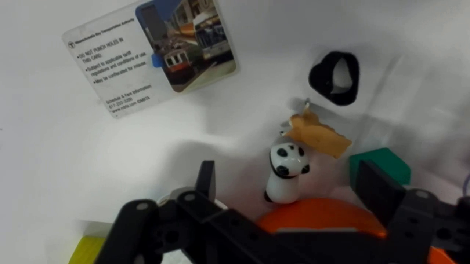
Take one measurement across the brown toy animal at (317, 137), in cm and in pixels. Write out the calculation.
Actual span ≈ 4.3 cm
Endpoints: (291, 116), (340, 156)
Span in pixels = √((340 - 291)² + (156 - 116)²) = 63 px
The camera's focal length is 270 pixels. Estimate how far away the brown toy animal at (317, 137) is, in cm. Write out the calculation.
Distance = focal length · actual span / span in pixels = 270 · 4.3 / 63 = 18.4 cm
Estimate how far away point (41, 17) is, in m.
0.141
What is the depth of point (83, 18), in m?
0.143
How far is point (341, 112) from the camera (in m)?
0.181
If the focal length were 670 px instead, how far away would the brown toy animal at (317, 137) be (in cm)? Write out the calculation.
Distance = focal length · actual span / span in pixels = 670 · 4.3 / 63 = 45.7 cm
